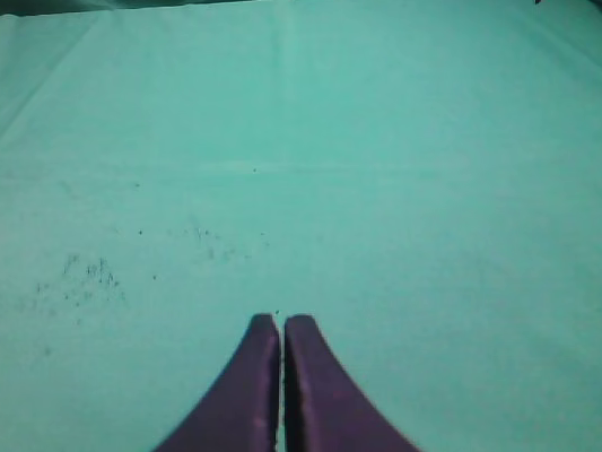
Question: nearer the camera? the surface at 461,215 or the surface at 81,6
Answer: It's the surface at 461,215.

Question: What is the depth value of the surface at 258,427 (centimeters)?
Answer: Close to 7.7 cm.

Question: Which one's nearer, the surface at 474,408 or the surface at 124,140?
Answer: I'd say the surface at 474,408.

Question: What is the distance between the camera and the surface at 393,292 (centimeters)?
Answer: About 30.3 cm from the camera.

Question: What depth would a depth sensor at the camera report for the surface at 227,315 (centimeters)?
Answer: Maybe 29.8 cm.

